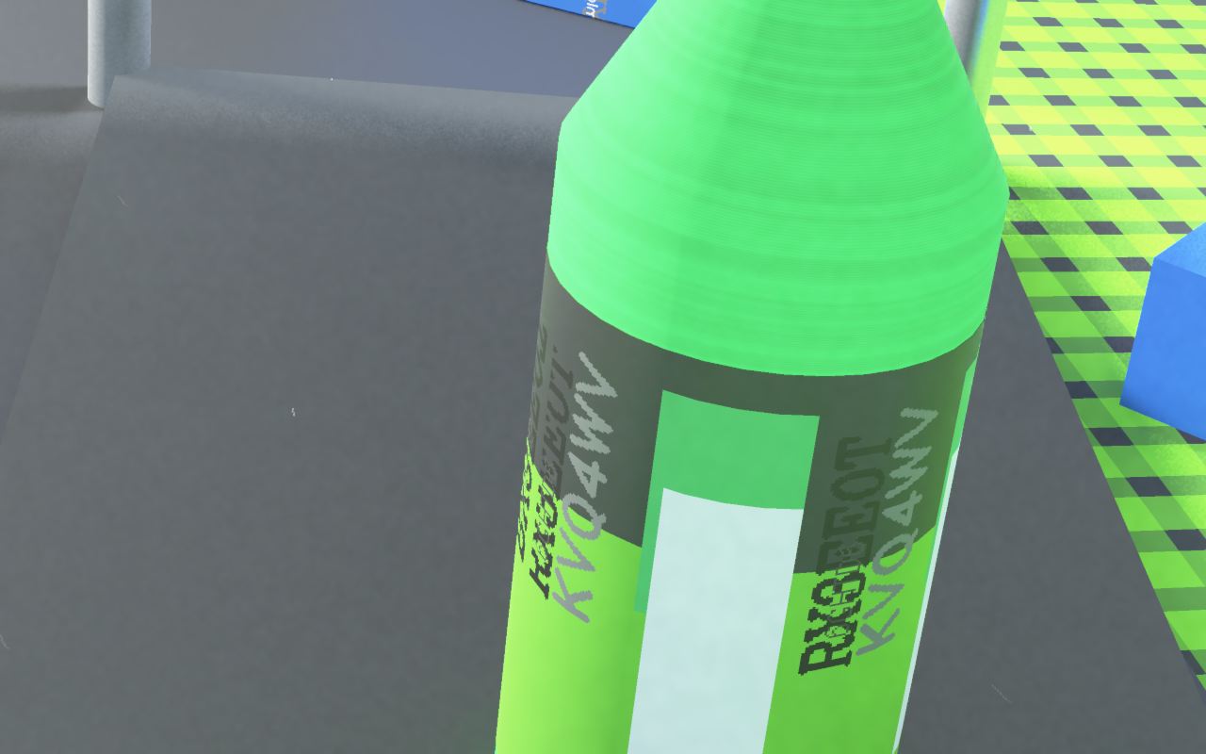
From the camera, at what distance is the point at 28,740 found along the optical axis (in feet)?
1.399

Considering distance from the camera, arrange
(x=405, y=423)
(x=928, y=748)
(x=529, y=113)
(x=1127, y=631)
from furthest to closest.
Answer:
(x=529, y=113)
(x=405, y=423)
(x=1127, y=631)
(x=928, y=748)

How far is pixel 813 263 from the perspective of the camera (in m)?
0.335

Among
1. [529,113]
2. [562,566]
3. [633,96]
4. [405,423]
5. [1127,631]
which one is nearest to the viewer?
[633,96]

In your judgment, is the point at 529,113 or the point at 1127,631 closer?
the point at 1127,631

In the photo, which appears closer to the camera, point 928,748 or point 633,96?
point 633,96

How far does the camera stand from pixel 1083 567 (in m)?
0.510

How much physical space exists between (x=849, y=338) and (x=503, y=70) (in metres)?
0.411

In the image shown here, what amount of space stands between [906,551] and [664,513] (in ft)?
0.129

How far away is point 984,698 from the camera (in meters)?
0.466

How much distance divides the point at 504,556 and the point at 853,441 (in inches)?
6.02

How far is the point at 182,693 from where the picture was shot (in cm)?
44.2

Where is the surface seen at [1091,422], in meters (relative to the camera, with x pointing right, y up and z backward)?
(0.116, -0.011, -0.589)

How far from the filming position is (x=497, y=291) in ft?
1.939

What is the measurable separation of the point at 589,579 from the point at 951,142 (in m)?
0.085

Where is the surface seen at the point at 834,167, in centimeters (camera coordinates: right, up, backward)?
(3.1, 2.8, -33.6)

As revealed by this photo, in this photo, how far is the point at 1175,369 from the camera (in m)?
0.586

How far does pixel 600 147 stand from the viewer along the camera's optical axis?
1.145 feet

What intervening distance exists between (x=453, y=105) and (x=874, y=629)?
0.342 m

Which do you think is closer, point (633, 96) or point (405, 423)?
point (633, 96)

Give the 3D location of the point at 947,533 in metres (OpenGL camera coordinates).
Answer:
(0.072, -0.033, -0.516)

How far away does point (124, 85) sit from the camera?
0.674 metres

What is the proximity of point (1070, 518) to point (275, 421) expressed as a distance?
171mm
